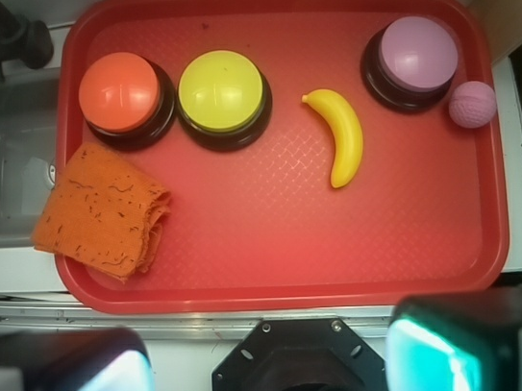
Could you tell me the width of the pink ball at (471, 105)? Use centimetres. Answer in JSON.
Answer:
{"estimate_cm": 3.9}
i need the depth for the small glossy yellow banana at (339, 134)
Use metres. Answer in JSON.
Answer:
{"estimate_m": 0.270}
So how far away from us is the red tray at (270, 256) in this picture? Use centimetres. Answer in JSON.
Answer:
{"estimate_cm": 28.5}
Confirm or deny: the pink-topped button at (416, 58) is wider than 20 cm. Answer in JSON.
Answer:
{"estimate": false}
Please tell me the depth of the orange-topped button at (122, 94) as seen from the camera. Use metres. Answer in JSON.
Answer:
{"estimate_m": 0.256}
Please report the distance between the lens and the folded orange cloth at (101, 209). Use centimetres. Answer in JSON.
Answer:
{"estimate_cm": 25.6}
